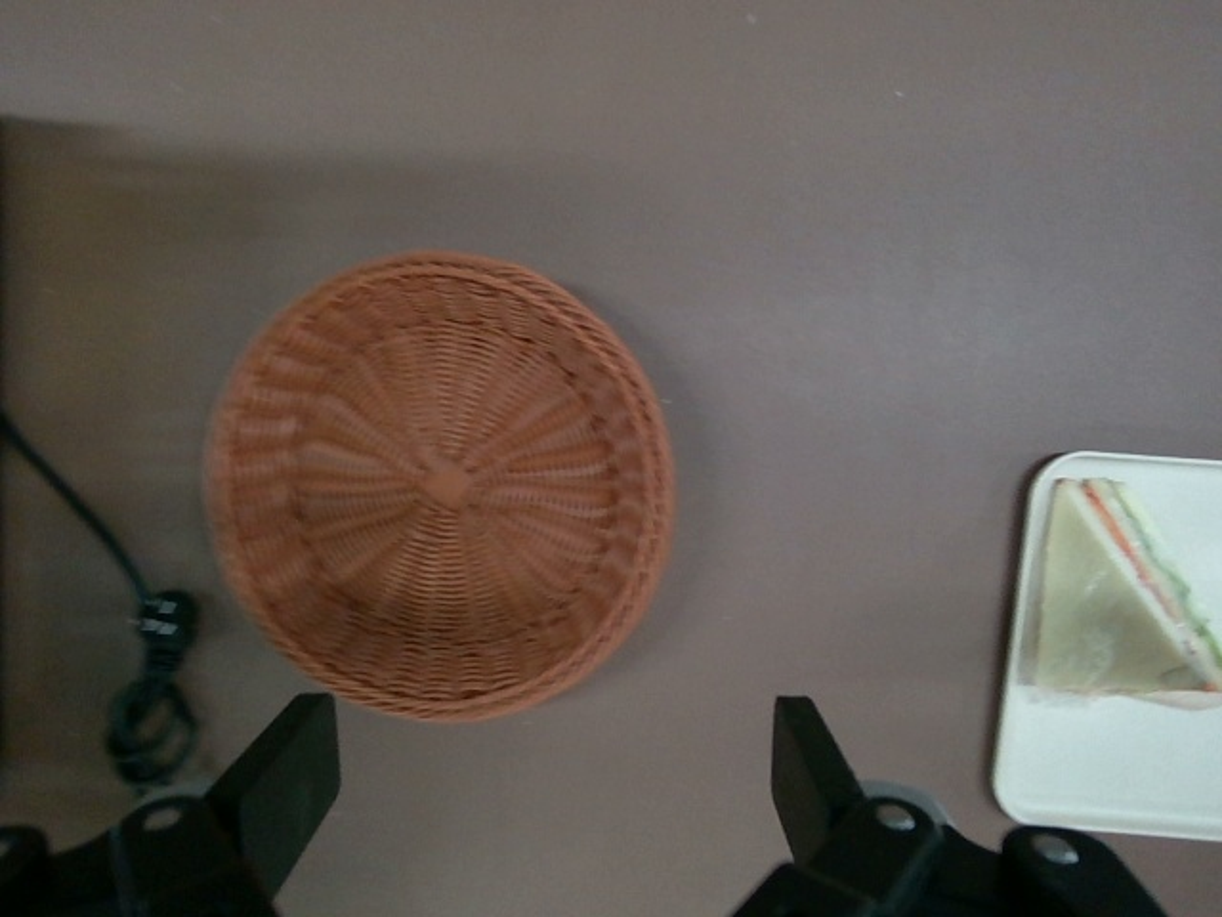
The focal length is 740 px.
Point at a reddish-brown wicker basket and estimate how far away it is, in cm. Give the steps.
Location: (443, 478)
Endpoints: (307, 297), (579, 678)
Size in the image = √((579 - 307)² + (678 - 297)²) = 468 px
Actual size ≈ 28.9 cm
Distance from the camera = focal length · actual size / size in the image = 740 · 28.9 / 468 = 45.7 cm
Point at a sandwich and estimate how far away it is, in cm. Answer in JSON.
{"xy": [1121, 629], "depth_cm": 45.4}
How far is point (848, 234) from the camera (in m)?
0.494
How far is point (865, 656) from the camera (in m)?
0.520
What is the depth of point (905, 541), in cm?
51.2
